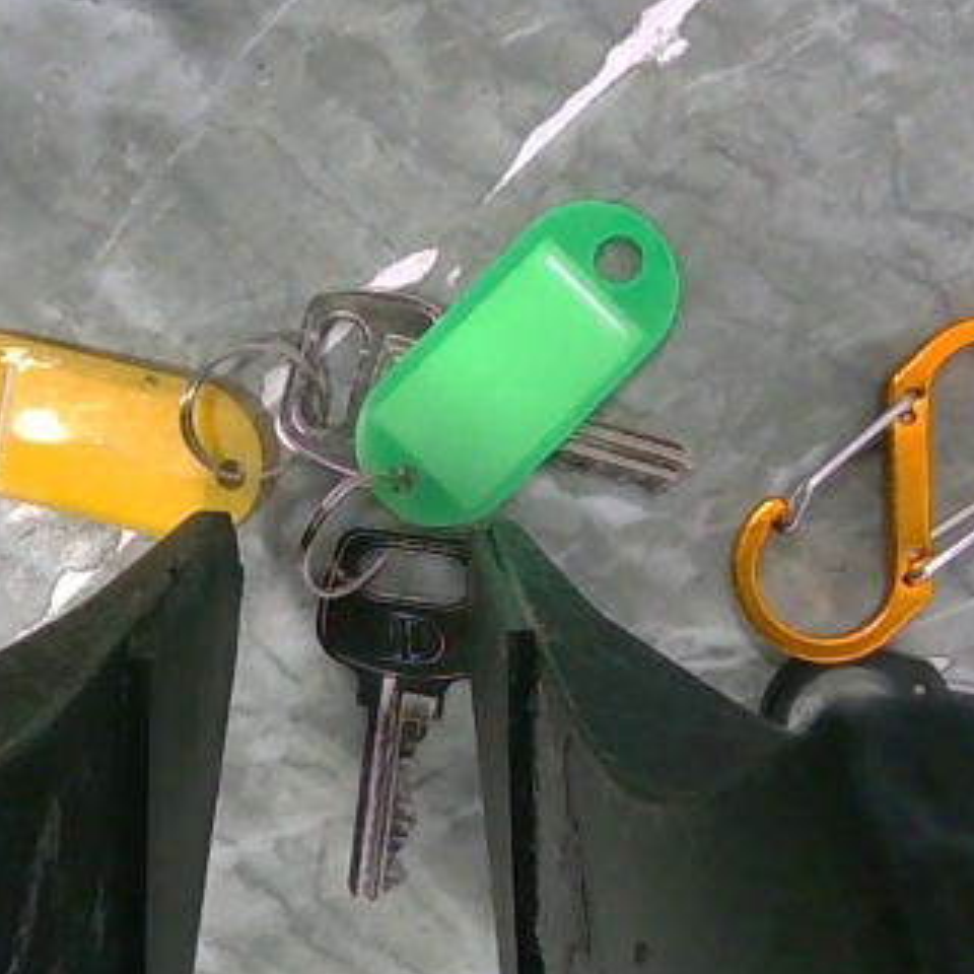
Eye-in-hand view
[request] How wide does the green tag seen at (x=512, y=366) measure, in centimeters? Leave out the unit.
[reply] 2.2
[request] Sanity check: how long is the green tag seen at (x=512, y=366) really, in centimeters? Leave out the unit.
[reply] 4.9
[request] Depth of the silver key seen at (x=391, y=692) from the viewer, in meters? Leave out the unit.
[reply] 0.162
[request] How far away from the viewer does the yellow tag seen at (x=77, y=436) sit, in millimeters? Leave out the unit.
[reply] 161
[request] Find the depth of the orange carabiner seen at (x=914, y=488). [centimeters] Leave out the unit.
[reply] 14.6
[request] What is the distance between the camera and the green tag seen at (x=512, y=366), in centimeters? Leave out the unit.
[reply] 15.3
